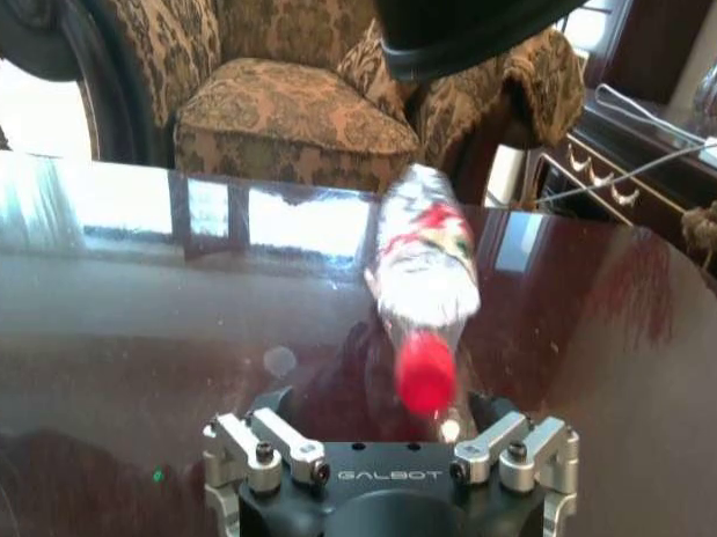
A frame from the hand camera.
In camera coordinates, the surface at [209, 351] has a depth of 23.0 cm.
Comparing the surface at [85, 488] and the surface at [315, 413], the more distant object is the surface at [315, 413].
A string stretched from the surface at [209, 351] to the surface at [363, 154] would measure 62.6 cm.
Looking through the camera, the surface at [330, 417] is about 21.4 cm away.
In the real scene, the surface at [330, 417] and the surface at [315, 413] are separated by 0.9 cm, point to point.
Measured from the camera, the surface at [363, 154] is 80.8 cm away.
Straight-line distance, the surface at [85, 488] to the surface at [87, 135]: 80.0 cm.
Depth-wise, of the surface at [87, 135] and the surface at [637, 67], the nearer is the surface at [87, 135].
